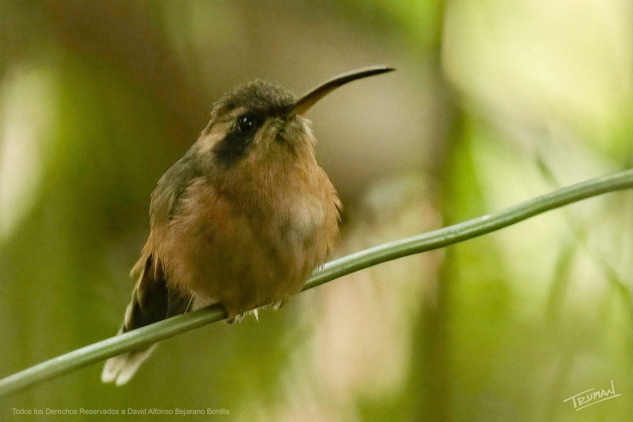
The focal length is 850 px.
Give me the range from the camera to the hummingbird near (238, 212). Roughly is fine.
roughly 6 inches
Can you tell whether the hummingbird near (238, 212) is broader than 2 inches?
no
